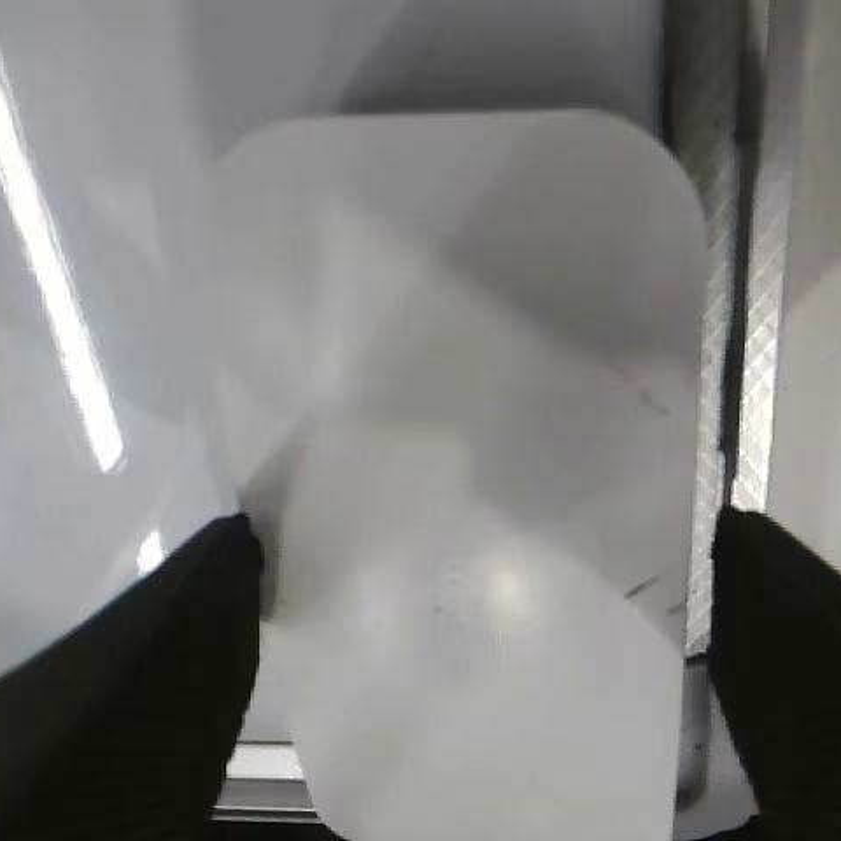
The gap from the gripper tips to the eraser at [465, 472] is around 19 mm.
